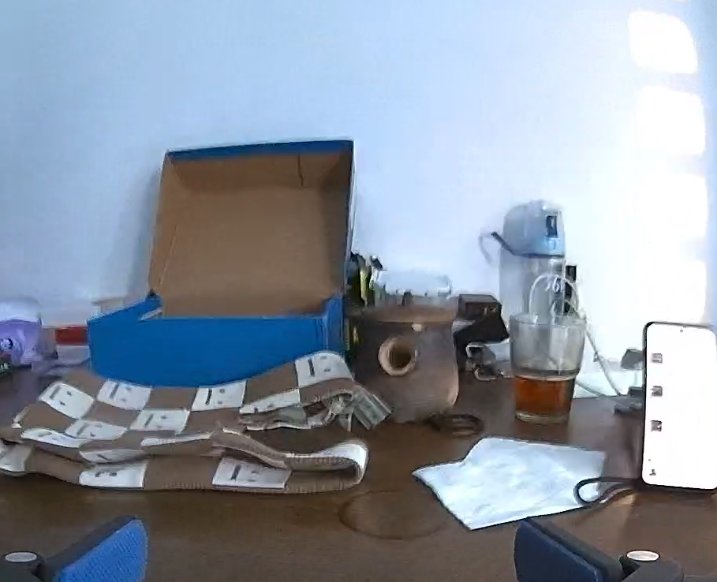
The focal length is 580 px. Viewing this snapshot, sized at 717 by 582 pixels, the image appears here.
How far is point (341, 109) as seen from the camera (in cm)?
92.3

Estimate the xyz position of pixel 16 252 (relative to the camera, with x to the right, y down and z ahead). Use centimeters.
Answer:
(-64.6, -9.3, 97.6)

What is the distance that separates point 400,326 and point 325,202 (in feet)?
1.25

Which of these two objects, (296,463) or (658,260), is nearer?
(296,463)

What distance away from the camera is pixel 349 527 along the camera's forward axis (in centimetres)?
37.1

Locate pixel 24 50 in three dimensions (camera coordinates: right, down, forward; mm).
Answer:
(-639, -498, 942)

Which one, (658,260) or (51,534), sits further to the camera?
(658,260)

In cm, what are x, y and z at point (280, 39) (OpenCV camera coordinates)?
(-12.6, -43.1, 91.9)

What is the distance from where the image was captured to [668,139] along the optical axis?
87.8cm

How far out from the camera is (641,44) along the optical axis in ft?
2.85

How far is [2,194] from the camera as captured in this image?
3.177 feet

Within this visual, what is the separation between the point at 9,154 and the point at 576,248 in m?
1.04

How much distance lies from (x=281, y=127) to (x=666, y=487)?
0.78 metres

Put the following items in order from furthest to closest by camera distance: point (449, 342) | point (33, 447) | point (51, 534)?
point (449, 342) > point (33, 447) > point (51, 534)

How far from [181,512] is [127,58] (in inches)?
33.55

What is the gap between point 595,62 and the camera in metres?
0.88

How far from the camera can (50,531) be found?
1.124 ft

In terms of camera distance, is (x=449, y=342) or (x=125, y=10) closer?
(x=449, y=342)

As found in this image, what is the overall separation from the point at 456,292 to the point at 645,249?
13.27 inches

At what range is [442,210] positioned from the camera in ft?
3.03

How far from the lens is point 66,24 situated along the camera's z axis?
935 millimetres

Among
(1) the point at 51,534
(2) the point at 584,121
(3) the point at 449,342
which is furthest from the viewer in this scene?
(2) the point at 584,121

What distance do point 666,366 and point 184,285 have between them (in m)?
0.67
